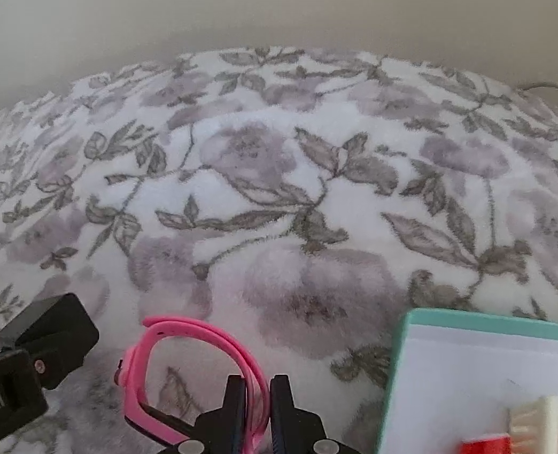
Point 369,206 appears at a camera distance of 19 centimetres.
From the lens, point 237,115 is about 25 centimetres away.
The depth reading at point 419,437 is 11 centimetres.
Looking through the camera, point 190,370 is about 14 centimetres away.
